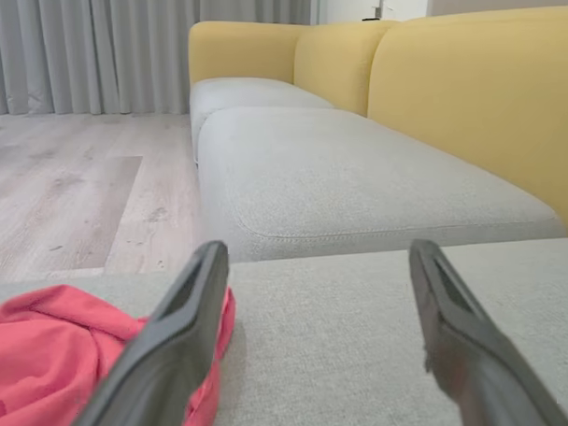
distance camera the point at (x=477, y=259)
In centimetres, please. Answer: 44.8cm
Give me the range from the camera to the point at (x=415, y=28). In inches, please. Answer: 54.1in
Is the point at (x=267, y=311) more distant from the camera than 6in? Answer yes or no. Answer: yes
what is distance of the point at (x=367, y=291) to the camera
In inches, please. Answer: 15.0in
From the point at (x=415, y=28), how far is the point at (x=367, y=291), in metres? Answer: 1.223m
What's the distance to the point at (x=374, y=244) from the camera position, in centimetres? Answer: 62.7cm
